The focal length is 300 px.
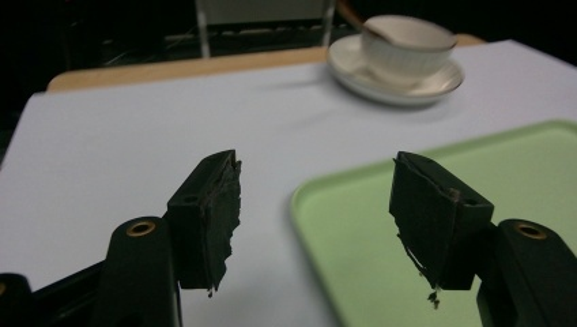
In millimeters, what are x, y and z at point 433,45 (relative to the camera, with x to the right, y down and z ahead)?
(191, -153, 383)

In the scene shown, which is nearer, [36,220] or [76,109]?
[36,220]

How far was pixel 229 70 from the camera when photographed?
45.5 centimetres

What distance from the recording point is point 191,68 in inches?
17.66

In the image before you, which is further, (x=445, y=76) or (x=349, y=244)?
(x=445, y=76)

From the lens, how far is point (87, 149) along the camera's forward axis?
276mm

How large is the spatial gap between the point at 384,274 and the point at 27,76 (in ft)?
4.622

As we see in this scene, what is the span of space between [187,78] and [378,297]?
33.8cm

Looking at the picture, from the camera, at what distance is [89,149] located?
276 millimetres

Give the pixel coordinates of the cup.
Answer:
[407,45]

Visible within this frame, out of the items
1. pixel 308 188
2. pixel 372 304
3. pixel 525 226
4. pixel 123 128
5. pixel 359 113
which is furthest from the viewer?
pixel 359 113

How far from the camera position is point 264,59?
19.35 inches

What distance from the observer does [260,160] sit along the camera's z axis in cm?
28.2

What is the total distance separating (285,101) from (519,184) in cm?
25.8

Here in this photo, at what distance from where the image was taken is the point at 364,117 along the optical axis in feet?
1.139

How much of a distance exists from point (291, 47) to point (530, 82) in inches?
69.92

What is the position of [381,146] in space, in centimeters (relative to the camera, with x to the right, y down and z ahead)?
(10.0, -1.7, 31.0)

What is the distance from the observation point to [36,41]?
3.422 feet
